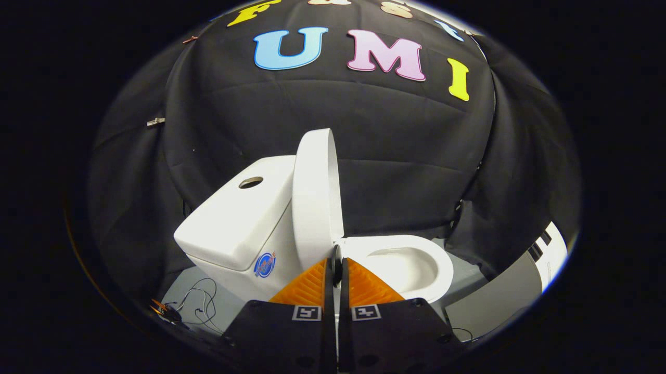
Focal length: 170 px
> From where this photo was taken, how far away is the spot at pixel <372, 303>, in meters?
The camera is 0.074 meters from the spot at pixel <372, 303>.
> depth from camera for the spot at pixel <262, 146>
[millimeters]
Looks like 722 millimeters.
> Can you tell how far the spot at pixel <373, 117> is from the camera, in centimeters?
About 68.8 centimeters.
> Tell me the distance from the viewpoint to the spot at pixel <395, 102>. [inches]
About 25.5 inches from the camera.
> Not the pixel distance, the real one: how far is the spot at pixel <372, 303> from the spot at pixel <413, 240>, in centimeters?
My estimate is 58.0 centimeters.
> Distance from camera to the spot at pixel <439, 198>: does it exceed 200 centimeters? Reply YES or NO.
NO
